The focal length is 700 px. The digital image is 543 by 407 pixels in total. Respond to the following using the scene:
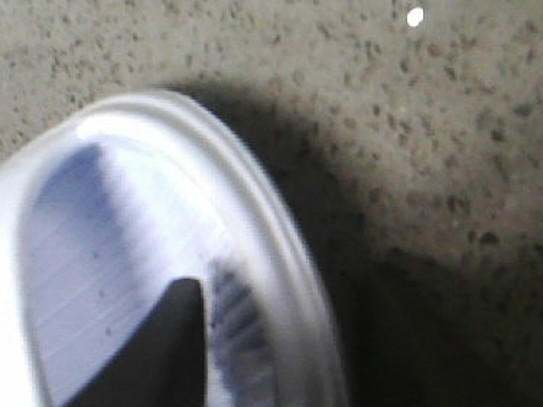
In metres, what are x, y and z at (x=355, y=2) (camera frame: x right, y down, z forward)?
(0.016, -0.038, 0.132)

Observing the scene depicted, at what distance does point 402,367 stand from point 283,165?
64 mm

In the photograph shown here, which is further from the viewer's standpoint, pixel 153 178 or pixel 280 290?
pixel 153 178

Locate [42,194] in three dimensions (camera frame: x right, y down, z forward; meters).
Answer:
(-0.045, -0.002, 0.141)

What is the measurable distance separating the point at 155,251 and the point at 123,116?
0.03m

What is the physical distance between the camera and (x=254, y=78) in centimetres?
14.8

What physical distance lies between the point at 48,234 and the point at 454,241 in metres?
0.08

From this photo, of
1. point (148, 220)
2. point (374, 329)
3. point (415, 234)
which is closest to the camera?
point (374, 329)

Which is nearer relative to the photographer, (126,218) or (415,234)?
(415,234)

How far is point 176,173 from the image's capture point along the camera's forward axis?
0.13 meters

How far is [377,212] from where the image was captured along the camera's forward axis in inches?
5.10

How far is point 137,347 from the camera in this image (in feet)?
0.30

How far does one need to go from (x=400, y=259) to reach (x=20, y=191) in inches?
2.93

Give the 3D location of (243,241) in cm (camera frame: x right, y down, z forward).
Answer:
(-0.5, 0.6, 11.5)

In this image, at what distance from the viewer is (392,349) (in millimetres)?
92

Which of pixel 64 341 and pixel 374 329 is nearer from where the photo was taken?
pixel 374 329

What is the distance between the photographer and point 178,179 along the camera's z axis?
132 millimetres

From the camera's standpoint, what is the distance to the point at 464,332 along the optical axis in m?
0.12

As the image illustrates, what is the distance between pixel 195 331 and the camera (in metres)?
0.10

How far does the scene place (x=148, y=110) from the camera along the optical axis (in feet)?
0.44

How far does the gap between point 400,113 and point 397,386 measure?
0.05 meters

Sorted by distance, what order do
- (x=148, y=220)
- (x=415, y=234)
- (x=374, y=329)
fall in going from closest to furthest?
1. (x=374, y=329)
2. (x=415, y=234)
3. (x=148, y=220)
